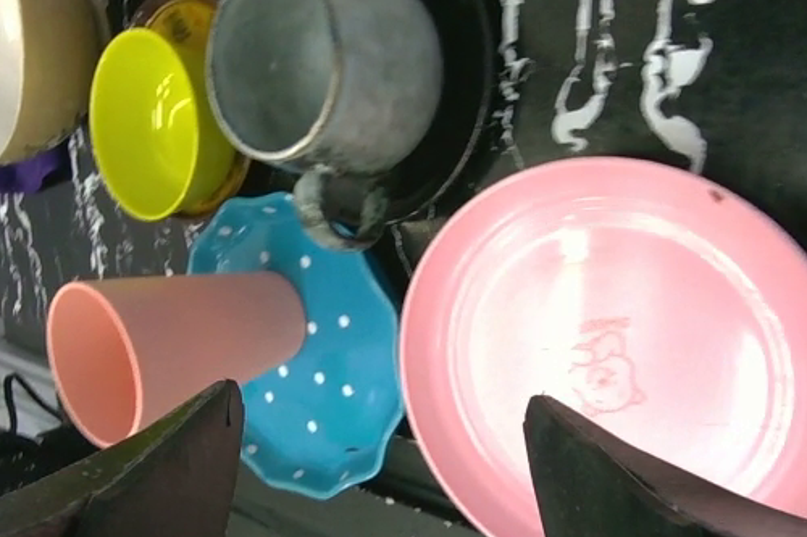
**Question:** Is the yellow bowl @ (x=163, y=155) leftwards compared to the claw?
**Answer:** Yes.

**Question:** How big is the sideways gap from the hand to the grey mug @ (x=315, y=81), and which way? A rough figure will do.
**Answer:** Left 3 cm.

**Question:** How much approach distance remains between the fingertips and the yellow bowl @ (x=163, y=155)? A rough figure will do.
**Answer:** 29 cm.

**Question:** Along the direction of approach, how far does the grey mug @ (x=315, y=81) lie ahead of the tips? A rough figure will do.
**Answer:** 23 cm.

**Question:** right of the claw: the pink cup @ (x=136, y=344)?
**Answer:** No.

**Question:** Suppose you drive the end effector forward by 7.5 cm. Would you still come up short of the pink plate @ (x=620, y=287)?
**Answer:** Yes.

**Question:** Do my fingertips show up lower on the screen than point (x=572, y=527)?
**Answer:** No.

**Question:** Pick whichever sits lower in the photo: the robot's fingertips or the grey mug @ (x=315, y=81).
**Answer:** The robot's fingertips.

